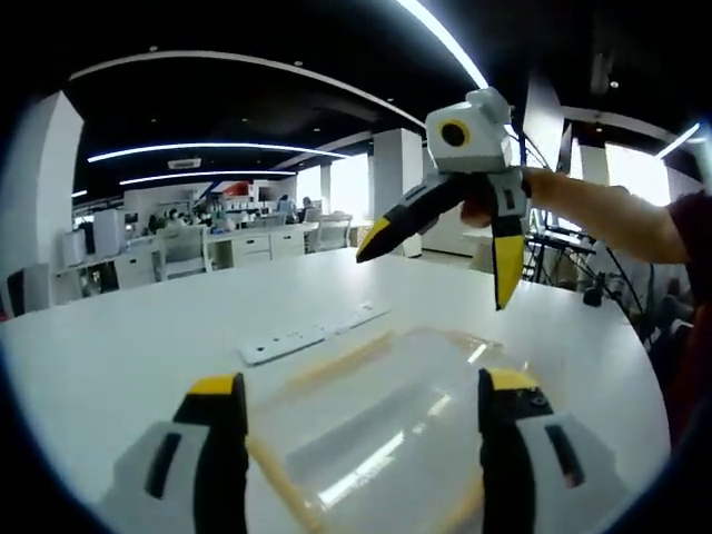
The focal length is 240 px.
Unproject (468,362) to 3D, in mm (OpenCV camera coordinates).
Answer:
(151, 132, 281)

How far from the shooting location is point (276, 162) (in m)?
6.622

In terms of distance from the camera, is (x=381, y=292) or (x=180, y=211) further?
(x=180, y=211)

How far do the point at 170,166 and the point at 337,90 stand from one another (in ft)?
17.318

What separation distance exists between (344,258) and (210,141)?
5.026 m

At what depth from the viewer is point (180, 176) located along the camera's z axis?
5.505m

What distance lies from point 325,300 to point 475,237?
1.957 metres

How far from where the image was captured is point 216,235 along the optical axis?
229.8cm

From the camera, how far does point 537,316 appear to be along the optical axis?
1.268 feet

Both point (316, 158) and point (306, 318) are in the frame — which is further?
point (316, 158)

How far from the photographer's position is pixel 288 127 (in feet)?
13.719

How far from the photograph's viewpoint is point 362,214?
21.188 feet

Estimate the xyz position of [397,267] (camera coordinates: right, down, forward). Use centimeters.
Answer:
(12.9, 0.3, 79.1)

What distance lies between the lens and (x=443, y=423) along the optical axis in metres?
0.184

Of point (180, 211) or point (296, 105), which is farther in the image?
point (180, 211)

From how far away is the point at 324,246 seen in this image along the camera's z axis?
8.982 ft

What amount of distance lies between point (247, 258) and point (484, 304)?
216.3 centimetres

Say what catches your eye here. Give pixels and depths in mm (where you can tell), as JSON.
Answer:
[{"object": "white power strip", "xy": [310, 335], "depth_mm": 355}, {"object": "clear plastic storage box", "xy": [377, 428]}]
